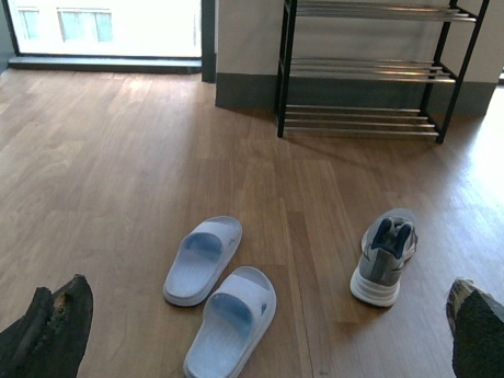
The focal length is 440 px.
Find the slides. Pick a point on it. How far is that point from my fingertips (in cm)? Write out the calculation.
Where the fingertips would meet: pixel (265, 291), depth ≈ 10.2 cm
Slides: pixel (231, 324), depth ≈ 67.3 cm
Ahead = object depth - fingertip depth = 67.3 - 10.2 = 57.1 cm
Right of the fingertips ≈ -0.2 cm
Down from the fingertips ≈ 17.2 cm
Total distance = √(ahead² + right² + down²) = √(57.1² + (-0.2)² + 17.2²) = 59.6 cm
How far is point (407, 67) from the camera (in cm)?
140.5
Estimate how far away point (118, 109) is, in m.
1.524
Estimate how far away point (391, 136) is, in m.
1.325
